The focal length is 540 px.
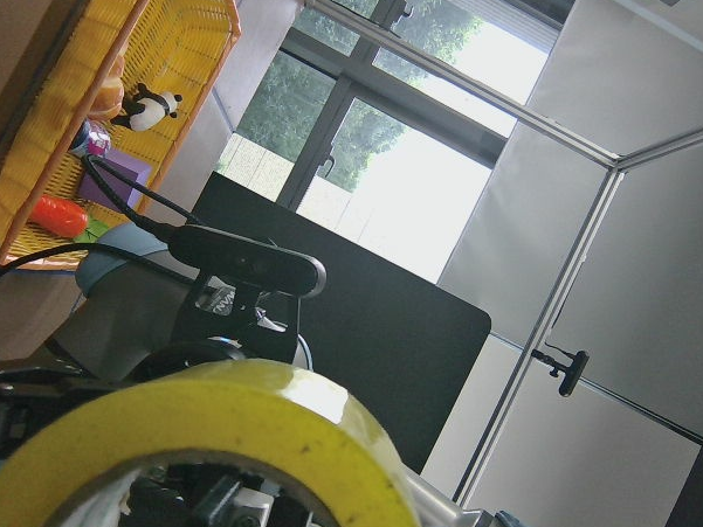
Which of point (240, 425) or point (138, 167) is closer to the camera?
point (240, 425)

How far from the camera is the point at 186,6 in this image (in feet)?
2.384

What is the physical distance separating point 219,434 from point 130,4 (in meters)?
0.539

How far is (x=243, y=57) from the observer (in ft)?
3.699

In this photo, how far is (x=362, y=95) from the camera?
9.147 feet

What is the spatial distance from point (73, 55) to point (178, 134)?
0.840 feet

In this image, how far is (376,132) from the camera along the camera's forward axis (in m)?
2.790

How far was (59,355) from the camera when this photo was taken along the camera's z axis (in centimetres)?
35.0

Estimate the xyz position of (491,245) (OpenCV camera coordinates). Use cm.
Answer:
(65.4, -8.2, 253.7)

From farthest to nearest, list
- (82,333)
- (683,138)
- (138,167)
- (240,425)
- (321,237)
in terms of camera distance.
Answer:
(321,237), (683,138), (138,167), (82,333), (240,425)

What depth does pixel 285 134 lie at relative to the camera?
2794 mm

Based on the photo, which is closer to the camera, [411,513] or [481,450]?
[411,513]

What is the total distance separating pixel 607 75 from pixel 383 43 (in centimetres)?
171.5

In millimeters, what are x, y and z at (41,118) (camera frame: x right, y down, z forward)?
(-302, -141, 530)

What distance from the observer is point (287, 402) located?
111mm

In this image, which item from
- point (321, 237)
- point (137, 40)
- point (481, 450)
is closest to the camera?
point (137, 40)

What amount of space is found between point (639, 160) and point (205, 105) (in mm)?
970

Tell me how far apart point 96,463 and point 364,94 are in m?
2.823

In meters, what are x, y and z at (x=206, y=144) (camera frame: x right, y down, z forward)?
(-0.315, -0.259, 1.184)

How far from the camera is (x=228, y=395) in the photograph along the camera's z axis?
11.0cm

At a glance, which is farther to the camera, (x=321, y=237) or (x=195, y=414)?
(x=321, y=237)

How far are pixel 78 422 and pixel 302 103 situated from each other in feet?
9.277

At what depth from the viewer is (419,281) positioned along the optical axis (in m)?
2.332
